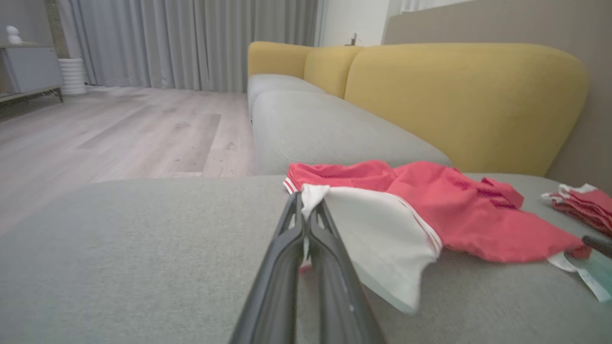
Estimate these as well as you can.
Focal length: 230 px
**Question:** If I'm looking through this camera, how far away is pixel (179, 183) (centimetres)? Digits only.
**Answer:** 36.2

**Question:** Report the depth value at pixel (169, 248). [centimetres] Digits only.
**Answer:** 23.1

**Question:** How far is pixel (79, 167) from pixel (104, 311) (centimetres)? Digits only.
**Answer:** 131.0

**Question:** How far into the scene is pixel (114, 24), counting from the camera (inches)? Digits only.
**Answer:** 104.7

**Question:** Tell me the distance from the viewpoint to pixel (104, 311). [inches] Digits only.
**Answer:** 6.7

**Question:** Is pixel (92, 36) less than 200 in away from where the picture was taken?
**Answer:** Yes.

